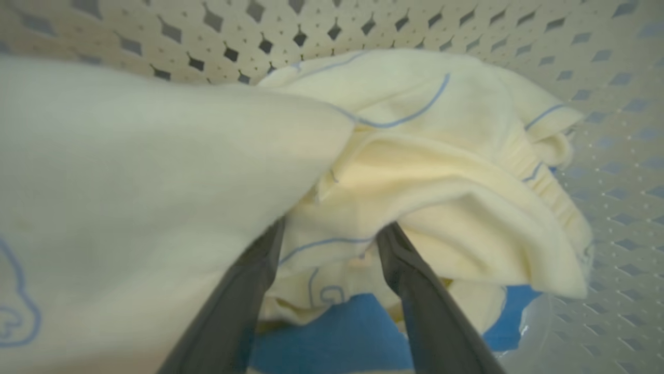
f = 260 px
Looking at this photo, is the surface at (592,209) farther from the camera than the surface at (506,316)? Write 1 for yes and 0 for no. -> 0
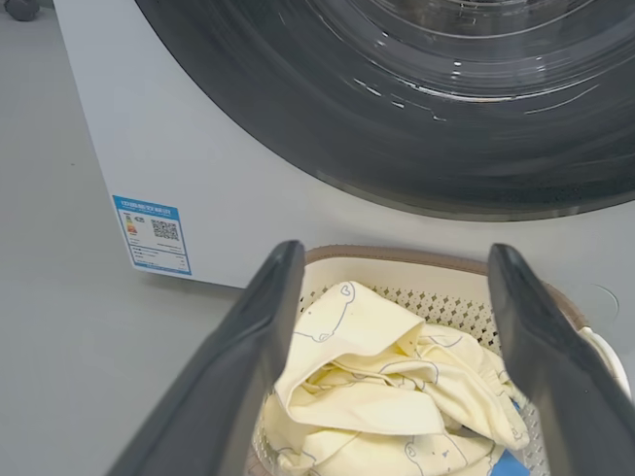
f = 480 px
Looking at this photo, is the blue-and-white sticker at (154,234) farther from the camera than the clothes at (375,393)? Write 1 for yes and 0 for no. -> 1
